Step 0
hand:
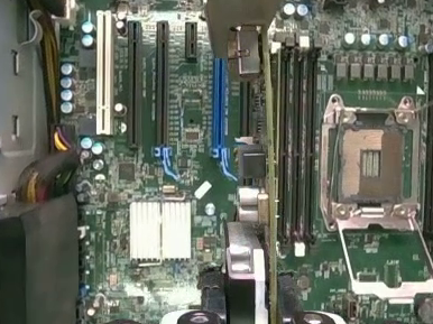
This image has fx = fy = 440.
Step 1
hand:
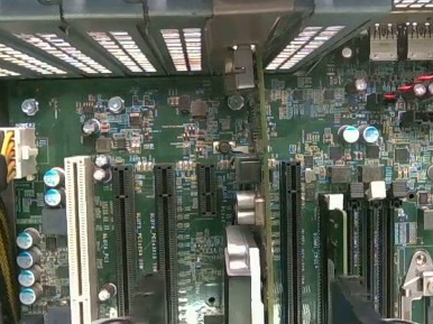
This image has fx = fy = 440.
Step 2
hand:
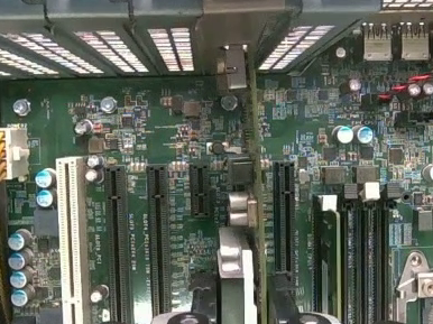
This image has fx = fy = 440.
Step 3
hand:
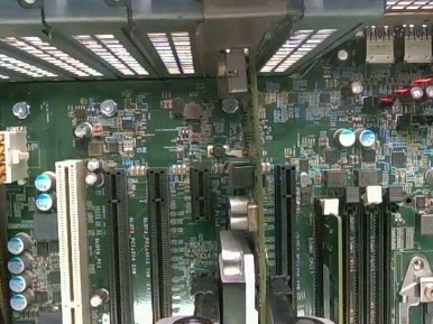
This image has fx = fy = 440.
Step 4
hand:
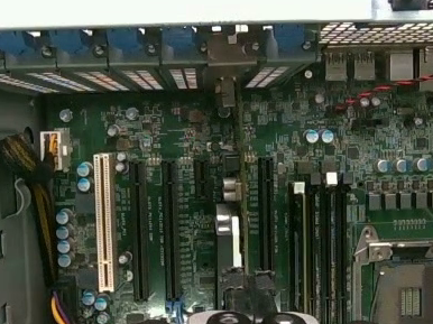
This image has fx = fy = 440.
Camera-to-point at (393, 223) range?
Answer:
29.1 centimetres
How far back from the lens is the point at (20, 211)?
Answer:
25.0 centimetres
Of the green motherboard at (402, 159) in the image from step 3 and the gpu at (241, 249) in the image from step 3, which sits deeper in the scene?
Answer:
The green motherboard
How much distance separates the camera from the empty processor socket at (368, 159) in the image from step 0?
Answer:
33.4 centimetres
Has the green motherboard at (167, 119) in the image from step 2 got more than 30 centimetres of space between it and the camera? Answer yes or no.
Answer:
No
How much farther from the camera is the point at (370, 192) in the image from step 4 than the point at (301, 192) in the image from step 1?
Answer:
7.2 centimetres
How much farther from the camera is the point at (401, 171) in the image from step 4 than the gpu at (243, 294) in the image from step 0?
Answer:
15.3 centimetres
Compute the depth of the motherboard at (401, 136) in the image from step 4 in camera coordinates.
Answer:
28.8 centimetres
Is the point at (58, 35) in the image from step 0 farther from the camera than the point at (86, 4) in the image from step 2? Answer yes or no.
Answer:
Yes
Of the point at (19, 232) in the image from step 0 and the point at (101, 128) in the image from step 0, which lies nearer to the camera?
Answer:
The point at (19, 232) in the image from step 0
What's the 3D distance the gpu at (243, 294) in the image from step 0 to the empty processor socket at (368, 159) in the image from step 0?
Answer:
23.5 centimetres
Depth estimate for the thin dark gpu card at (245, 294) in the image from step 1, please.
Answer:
15.4 centimetres
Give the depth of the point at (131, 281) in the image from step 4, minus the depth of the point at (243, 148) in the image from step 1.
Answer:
6.8 centimetres
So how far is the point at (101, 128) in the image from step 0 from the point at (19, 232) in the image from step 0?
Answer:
11.7 centimetres
